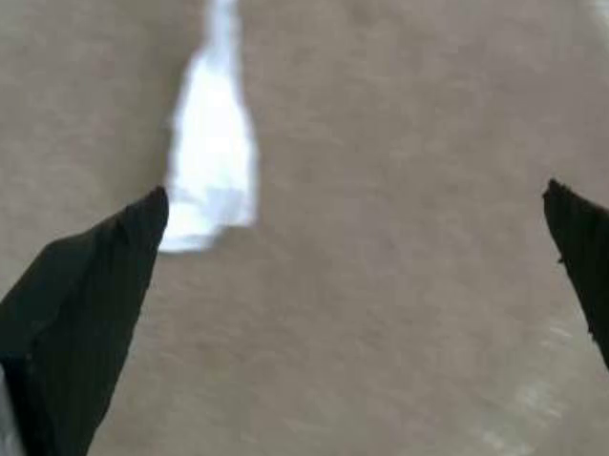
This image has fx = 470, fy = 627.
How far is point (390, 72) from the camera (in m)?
0.35
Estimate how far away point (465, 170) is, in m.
0.35
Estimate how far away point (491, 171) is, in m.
0.35
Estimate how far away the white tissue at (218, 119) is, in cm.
32.4
